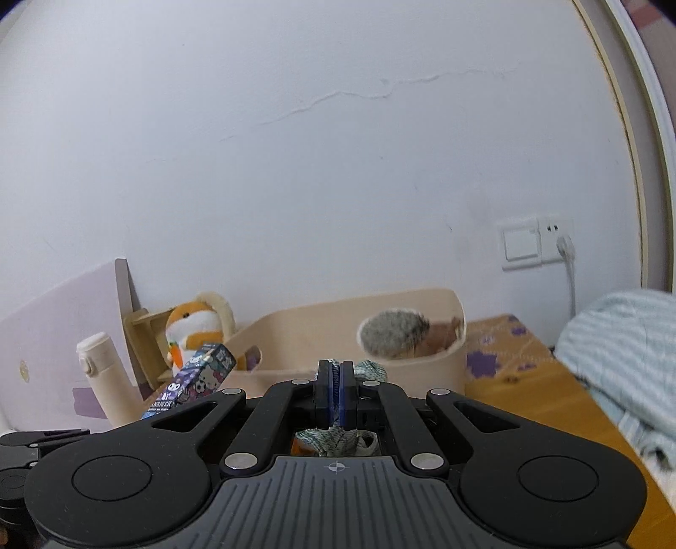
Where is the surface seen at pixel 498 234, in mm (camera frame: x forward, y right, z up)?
(517, 296, 114)

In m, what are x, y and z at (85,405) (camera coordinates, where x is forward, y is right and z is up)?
(0.659, -0.728, -0.316)

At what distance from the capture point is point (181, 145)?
1.794 feet

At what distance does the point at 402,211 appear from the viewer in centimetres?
53.3

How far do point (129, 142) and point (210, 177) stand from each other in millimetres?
266

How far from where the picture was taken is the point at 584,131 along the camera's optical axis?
0.424 metres

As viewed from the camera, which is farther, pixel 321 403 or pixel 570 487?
pixel 321 403

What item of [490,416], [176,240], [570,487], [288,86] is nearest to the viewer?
[570,487]

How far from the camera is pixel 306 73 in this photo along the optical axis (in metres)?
0.479

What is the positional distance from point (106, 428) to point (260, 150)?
826 millimetres

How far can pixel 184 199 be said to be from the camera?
0.579m

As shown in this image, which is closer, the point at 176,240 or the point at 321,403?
the point at 321,403

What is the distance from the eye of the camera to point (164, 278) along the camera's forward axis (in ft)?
2.088

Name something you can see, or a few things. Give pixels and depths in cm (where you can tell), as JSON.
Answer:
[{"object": "pen box", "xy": [194, 380], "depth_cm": 20.6}, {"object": "green fabric scrunchie", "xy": [372, 370]}, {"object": "container", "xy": [423, 372], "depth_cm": 25.2}, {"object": "striped blanket", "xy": [625, 359]}]

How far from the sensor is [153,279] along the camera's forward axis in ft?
2.107

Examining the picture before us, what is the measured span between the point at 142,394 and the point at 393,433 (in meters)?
0.730

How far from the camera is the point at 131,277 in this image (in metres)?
0.650

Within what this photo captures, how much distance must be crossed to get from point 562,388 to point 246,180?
0.613 meters
